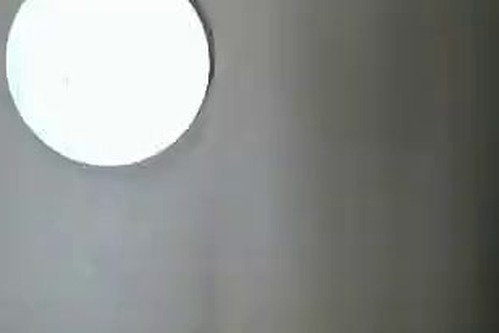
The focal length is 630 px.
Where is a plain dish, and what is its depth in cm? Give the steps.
Pixel: (107, 60)
Edge pixels: (5, 62), (212, 62)
Apparent span = 212 - 5 = 207 px
Real span ≈ 18.9 cm
Distance from the camera = focal length * real span / apparent span = 630 * 18.9 / 207 = 57.5 cm
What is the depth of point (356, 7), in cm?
56.9
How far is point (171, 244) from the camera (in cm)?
60.6
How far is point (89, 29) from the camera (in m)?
0.58
